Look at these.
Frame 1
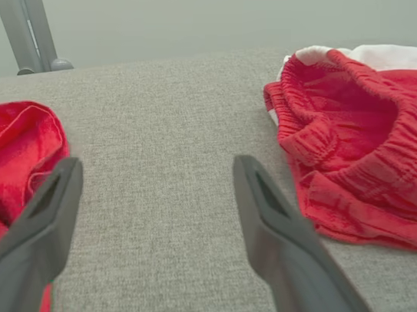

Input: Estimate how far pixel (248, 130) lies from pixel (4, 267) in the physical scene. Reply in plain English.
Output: The vector from pixel (4, 267) to pixel (248, 130) has a length of 20.1 cm.
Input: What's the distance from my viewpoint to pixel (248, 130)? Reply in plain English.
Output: The z-distance from the camera to pixel (248, 130) is 25.5 cm.
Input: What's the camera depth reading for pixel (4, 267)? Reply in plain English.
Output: The photo places pixel (4, 267) at a depth of 6.8 cm.
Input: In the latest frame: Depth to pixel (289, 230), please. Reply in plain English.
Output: The scene depth at pixel (289, 230) is 8.6 cm.
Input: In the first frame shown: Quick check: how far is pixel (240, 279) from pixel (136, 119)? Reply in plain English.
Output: A straight line from pixel (240, 279) to pixel (136, 119) would be 13.7 cm long.
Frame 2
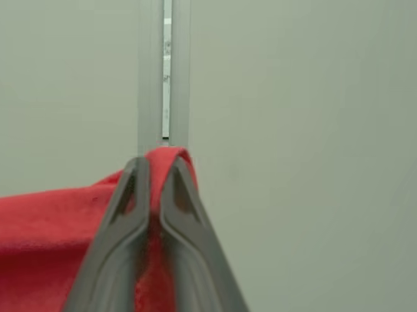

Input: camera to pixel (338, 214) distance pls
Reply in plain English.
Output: Pixel (338, 214) sits 54.2 cm from the camera.
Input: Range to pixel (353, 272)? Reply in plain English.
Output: From the lens, pixel (353, 272) is about 54.4 cm away.
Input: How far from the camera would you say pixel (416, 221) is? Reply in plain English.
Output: Looking through the camera, pixel (416, 221) is about 53.6 cm away.
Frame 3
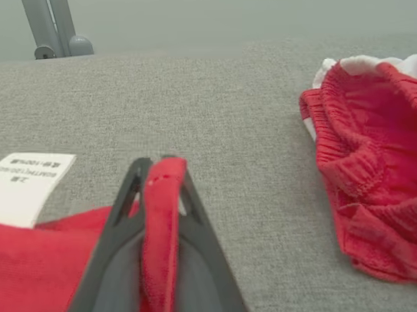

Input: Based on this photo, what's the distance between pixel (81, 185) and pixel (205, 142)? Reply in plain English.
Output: Measured point to point, pixel (81, 185) and pixel (205, 142) are 7.9 cm apart.
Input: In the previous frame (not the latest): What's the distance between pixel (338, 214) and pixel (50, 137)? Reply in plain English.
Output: distance from pixel (338, 214) to pixel (50, 137) is roughly 42.7 cm
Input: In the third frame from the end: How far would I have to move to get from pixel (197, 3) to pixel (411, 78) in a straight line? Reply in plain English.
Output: The direct distance between pixel (197, 3) and pixel (411, 78) works out to 46.1 cm.
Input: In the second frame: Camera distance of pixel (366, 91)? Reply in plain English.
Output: Pixel (366, 91) is at a depth of 53.3 cm.
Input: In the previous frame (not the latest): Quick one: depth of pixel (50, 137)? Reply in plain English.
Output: The photo places pixel (50, 137) at a depth of 56.3 cm.
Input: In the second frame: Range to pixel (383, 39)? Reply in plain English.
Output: The z-distance from the camera to pixel (383, 39) is 52.9 cm.
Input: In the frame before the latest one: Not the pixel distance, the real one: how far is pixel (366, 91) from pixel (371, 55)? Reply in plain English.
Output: The 3D distance between pixel (366, 91) and pixel (371, 55) comes to 4.8 cm.
